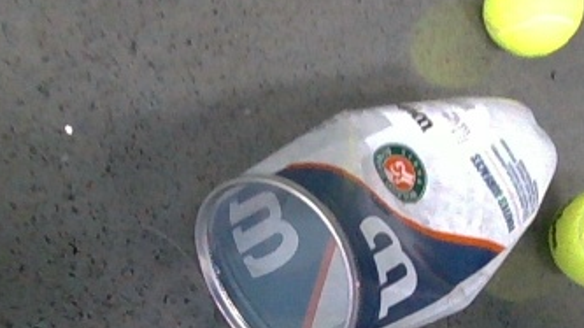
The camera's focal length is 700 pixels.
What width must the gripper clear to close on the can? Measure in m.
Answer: 0.086
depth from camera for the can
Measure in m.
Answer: 0.250
